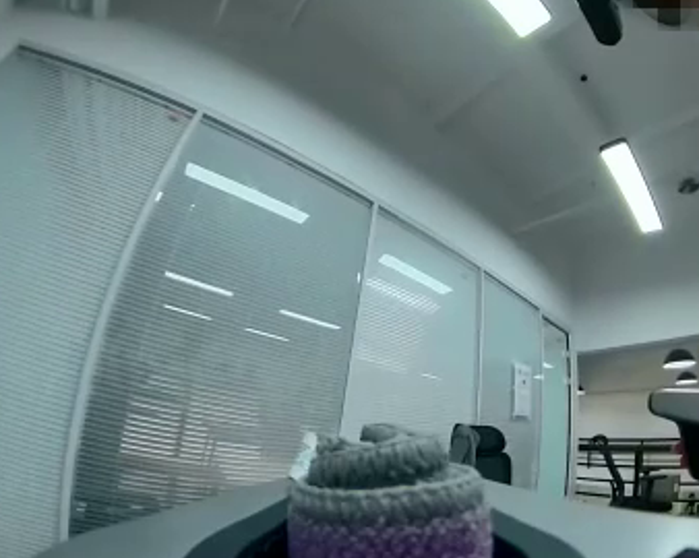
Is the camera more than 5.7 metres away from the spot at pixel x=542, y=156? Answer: nope
